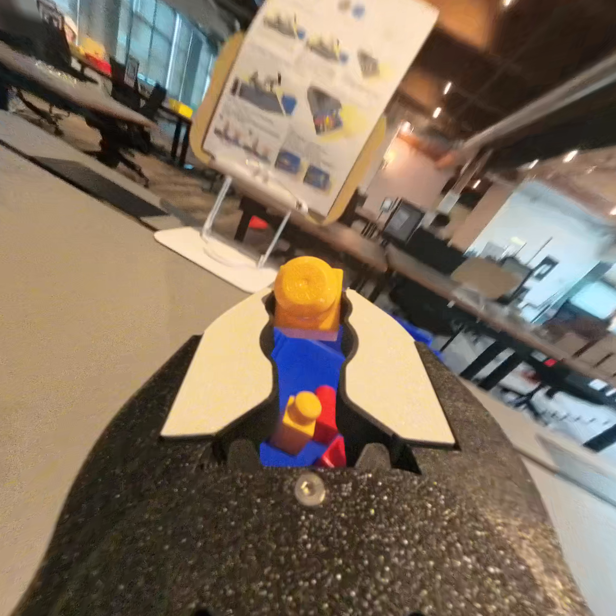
[request] The spot at (295, 166) or the spot at (90, 231): which one is farther away from the camera?
[reply] I think the spot at (295, 166).
[request] The spot at (159, 303) or the spot at (558, 406): which one is farther away from the camera?
[reply] I think the spot at (558, 406).
[request] The spot at (211, 410) or the spot at (492, 351): which one is farther away from the camera?
[reply] I think the spot at (492, 351).
[request] Measure how far the spot at (295, 166) and the spot at (211, 410) are from each other.
[reply] 20.5 inches
[request] Could you estimate how far the spot at (49, 63) is from the camera?
[reply] 116.8 inches, roughly.
